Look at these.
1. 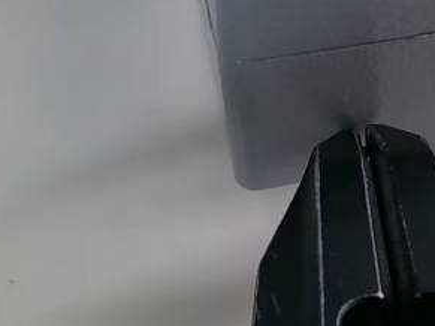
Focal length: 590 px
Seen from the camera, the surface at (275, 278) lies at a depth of 0.07 metres.
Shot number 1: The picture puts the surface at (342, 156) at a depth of 0.09 metres.
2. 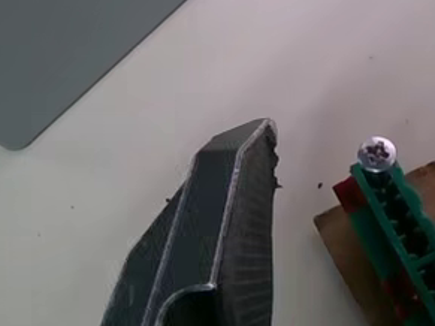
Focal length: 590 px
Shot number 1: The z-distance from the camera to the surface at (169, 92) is 0.13 metres.
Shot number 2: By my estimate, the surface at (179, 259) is 0.07 metres from the camera.
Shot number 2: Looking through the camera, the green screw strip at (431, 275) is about 0.10 metres away.
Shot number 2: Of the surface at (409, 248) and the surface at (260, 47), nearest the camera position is the surface at (409, 248).
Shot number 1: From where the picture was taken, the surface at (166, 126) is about 0.13 metres away.
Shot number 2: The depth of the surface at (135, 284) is 0.07 metres.
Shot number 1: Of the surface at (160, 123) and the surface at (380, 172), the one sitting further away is the surface at (160, 123).
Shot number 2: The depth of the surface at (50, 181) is 0.14 metres.
